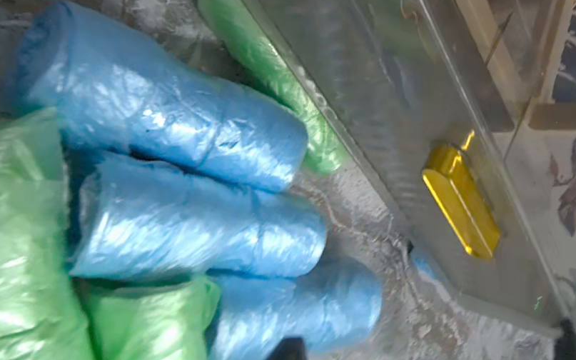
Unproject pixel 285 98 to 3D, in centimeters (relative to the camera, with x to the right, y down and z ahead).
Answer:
(0.0, -3.6, 23.3)

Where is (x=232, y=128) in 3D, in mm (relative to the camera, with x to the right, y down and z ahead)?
(-20, -20, 204)

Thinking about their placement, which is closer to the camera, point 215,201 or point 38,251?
point 38,251

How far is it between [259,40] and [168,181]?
6.6 cm

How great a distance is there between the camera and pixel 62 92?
16.7 cm

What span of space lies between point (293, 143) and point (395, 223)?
0.143 metres

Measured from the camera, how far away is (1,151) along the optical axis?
15.9cm

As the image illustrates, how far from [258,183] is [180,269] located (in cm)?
4.1

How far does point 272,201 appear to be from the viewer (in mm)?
224

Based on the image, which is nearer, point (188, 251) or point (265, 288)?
point (188, 251)

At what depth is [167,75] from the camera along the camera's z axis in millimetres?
187

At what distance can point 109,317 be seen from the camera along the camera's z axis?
0.192 m

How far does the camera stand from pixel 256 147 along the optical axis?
0.210 metres

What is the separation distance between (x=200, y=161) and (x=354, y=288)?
0.106 m

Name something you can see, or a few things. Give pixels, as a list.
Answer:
- open drawer (353,36)

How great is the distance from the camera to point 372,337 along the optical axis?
327mm

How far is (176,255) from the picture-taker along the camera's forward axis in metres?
0.197

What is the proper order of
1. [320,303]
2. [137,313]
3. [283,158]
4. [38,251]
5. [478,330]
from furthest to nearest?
[478,330] → [320,303] → [283,158] → [137,313] → [38,251]
